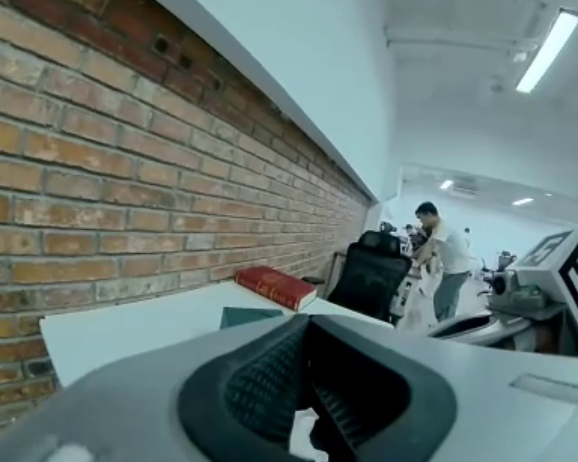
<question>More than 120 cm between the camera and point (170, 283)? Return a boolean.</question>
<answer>false</answer>
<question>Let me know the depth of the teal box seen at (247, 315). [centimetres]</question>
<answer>52.4 cm</answer>
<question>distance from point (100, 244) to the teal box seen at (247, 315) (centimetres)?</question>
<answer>36.9 cm</answer>
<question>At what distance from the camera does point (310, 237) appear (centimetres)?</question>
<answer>147.4 cm</answer>
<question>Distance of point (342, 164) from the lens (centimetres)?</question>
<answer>142.1 cm</answer>
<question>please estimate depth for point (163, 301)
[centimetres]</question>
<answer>58.5 cm</answer>
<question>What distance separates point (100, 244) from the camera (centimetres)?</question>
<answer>42.8 cm</answer>
